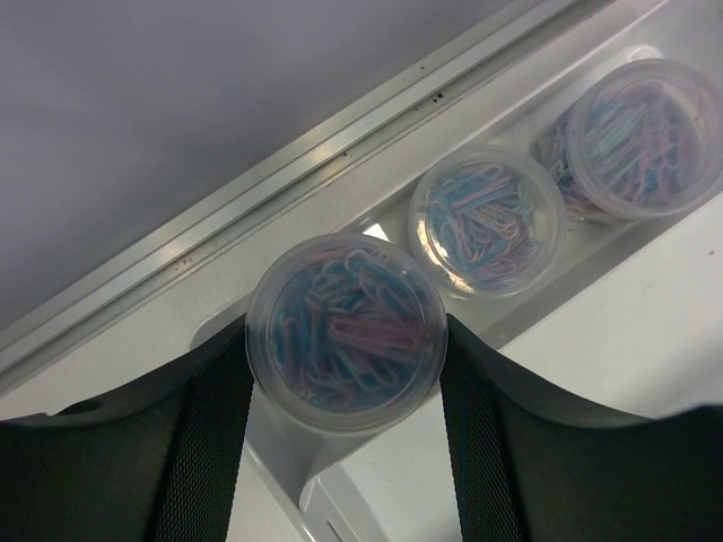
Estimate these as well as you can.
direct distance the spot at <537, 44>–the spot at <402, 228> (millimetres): 127
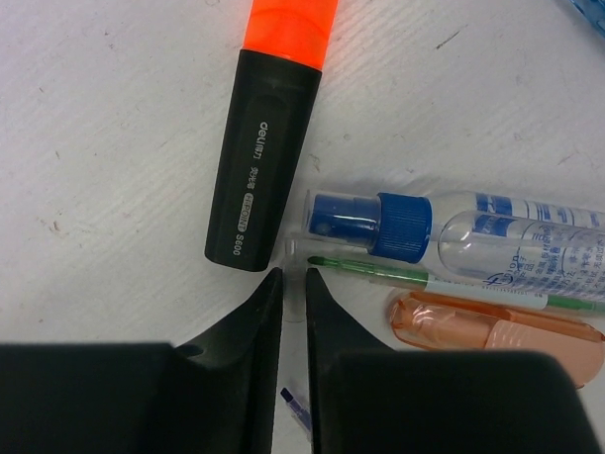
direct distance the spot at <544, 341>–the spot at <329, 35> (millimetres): 137
